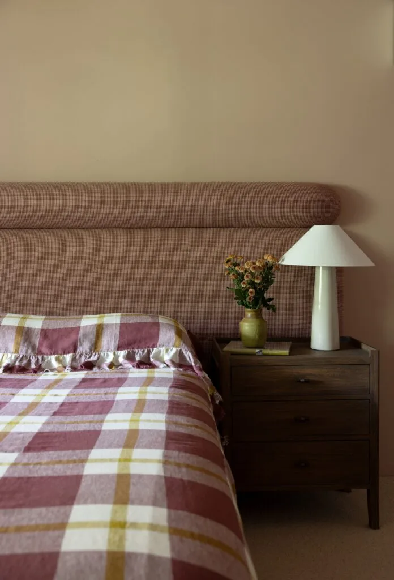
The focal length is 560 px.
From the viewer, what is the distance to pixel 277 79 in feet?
8.45

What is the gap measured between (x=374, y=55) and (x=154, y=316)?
159 cm

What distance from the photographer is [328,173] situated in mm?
2605

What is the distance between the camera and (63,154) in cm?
256

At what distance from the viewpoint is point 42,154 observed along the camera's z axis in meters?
2.56

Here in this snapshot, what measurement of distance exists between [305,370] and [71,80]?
5.44ft

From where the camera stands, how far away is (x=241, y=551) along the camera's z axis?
1052mm

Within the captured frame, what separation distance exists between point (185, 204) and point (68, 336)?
2.55ft

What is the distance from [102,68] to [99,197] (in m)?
0.62

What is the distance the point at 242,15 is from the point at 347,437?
1.90 m

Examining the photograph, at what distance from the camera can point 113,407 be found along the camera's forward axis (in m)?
1.60

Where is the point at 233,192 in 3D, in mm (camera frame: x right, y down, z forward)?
(161, -429, 2461)

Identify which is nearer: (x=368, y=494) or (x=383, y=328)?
(x=368, y=494)

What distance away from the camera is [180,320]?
2.48m

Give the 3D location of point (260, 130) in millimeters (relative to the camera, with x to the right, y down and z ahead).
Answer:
(293, -739, 2584)

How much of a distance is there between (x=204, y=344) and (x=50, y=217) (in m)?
0.88

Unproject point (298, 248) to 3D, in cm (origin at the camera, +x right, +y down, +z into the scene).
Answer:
(41, -17, 229)

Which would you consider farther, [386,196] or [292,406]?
[386,196]

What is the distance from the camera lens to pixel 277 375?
84.0 inches

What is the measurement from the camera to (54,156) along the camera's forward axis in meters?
2.56

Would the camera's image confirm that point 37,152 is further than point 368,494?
Yes
